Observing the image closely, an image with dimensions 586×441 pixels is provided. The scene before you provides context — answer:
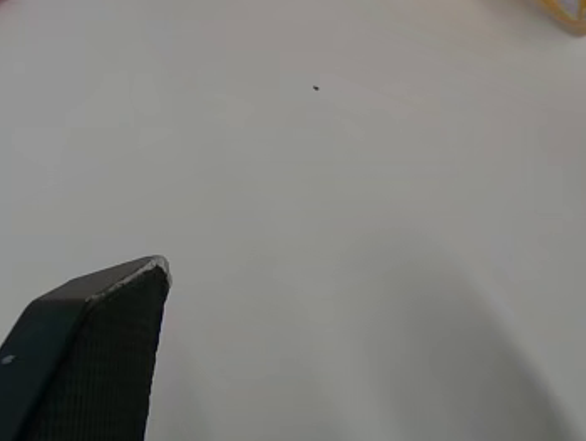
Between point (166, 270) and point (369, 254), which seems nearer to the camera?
point (166, 270)

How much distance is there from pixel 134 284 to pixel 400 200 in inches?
3.81

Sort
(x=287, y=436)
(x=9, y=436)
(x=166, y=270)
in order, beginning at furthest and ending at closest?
(x=287, y=436) > (x=166, y=270) > (x=9, y=436)

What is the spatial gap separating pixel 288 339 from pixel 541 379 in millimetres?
56

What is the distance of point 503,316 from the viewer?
0.14m

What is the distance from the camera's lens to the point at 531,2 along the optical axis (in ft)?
0.69

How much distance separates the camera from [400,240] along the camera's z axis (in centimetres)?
16.4

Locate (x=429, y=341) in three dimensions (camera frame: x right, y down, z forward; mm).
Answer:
(30, 27, 146)

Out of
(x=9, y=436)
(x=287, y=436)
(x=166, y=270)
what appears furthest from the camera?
(x=287, y=436)

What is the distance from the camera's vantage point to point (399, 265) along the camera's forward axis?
160 millimetres

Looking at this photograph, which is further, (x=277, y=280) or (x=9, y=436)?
(x=277, y=280)

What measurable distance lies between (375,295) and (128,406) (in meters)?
0.08

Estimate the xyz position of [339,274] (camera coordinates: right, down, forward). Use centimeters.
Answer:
(1.1, 1.3, 16.2)

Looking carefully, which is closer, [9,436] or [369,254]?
[9,436]

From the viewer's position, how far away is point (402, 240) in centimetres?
16.4

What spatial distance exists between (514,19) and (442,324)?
11.1 centimetres

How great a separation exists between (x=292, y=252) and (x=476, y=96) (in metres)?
0.07

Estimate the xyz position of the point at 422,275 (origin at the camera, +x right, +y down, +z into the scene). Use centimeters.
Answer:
(3.1, 1.3, 15.6)

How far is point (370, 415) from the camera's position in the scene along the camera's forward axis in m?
0.14

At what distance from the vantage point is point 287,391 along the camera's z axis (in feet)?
0.48

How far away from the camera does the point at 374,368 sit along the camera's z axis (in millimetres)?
145

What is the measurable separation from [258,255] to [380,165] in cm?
4.2

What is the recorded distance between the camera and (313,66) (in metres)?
0.21
